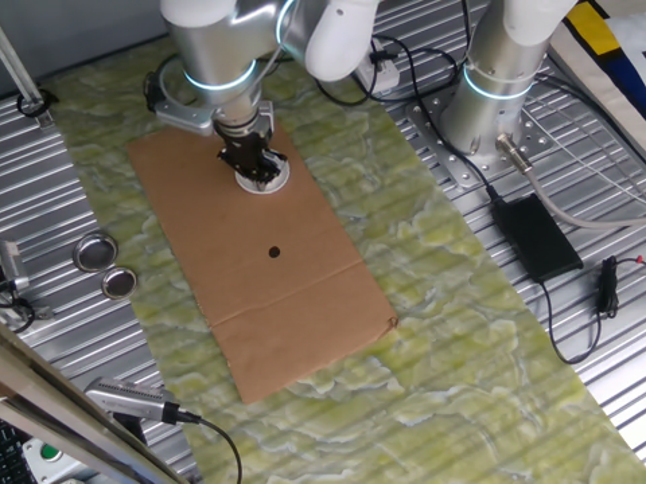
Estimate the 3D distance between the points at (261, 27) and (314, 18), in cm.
7.8
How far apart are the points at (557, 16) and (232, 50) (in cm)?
49.5
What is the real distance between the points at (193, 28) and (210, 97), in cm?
13.4
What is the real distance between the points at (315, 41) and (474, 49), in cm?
39.9
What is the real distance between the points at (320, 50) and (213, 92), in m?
0.19
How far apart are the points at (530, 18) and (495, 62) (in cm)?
11.2
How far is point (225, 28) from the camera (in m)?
0.77
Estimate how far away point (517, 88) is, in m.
1.07
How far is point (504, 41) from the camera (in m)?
0.98
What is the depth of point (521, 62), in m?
1.01
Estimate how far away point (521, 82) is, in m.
1.06
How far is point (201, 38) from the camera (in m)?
0.77
